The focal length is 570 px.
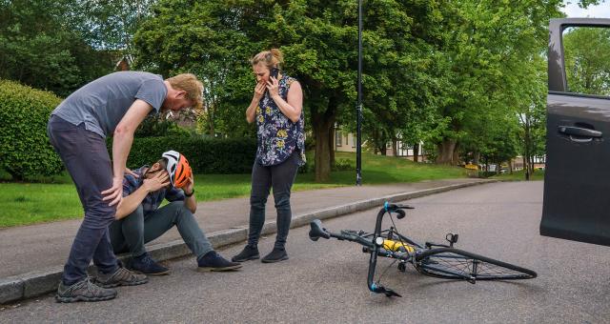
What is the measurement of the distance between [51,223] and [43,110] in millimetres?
9187

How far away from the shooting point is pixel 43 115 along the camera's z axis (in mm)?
15805

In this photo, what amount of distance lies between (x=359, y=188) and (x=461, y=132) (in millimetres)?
21395

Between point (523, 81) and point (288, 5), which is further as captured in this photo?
point (523, 81)

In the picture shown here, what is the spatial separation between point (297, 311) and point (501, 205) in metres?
9.63

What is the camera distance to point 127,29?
33.9m

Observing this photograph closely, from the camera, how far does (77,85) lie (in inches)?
1118

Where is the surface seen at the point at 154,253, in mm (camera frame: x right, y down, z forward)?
(-1422, 872, 5363)

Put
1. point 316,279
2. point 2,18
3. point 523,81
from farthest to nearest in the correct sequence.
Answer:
point 523,81 > point 2,18 > point 316,279

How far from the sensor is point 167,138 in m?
29.5

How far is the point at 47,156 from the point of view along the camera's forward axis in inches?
619

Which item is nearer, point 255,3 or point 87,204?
point 87,204

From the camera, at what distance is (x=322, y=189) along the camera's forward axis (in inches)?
639

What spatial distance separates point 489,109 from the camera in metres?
34.9

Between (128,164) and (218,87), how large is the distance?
1340 cm

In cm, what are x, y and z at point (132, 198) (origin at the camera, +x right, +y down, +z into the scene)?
(-130, 28, 428)

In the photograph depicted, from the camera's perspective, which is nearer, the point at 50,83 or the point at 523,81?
the point at 50,83

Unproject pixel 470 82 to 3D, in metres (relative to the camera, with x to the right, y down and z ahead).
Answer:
(9.12, -4.39, 31.22)

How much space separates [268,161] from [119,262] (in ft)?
5.14

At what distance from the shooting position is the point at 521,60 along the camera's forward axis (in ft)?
111

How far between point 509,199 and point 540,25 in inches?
902

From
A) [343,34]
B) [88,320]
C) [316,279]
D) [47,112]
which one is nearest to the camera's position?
[88,320]

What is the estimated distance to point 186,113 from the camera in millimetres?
21438
